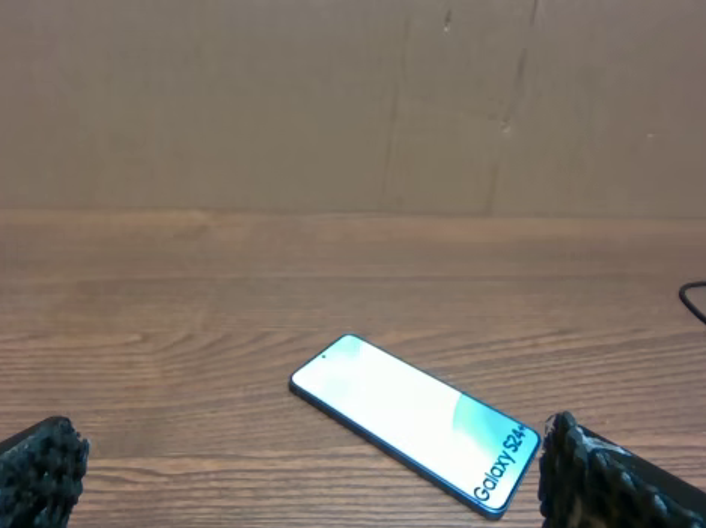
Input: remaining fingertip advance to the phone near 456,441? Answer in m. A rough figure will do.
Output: about 0.16 m
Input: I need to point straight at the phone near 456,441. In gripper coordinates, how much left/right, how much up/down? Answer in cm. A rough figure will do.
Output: right by 9 cm, down by 16 cm
